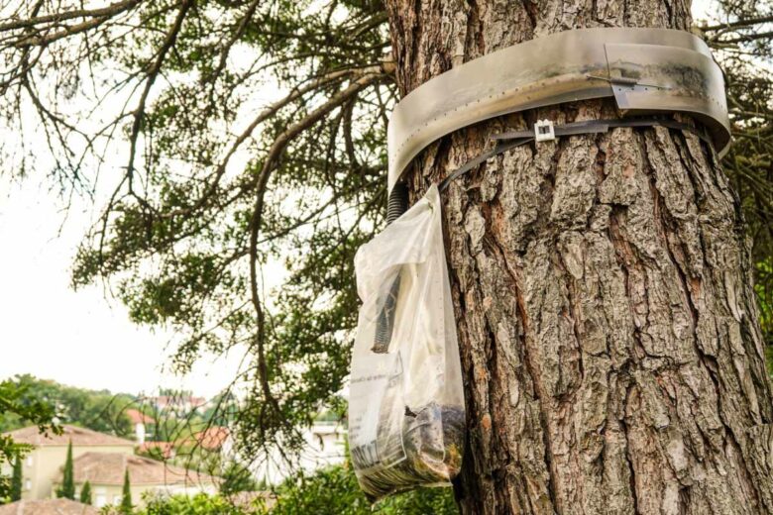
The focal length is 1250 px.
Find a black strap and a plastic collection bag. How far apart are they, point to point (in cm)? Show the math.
Black strap: pixel (569, 130), depth ≈ 169.9 cm
Plastic collection bag: pixel (405, 359), depth ≈ 169.9 cm
Offset across the image ≈ 38.2 cm
Depth offset = 169.9 - 169.9 = 0.0 cm
Distance = √(offset across the image² + depth offset²) = √(38.2² + 0.0²) = 38.2 cm
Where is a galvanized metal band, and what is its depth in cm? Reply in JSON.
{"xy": [563, 81], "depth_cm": 169.7}
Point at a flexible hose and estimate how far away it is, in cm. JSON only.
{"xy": [394, 291], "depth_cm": 178.2}
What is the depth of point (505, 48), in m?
1.739
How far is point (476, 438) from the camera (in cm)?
166.8
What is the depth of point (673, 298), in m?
1.618
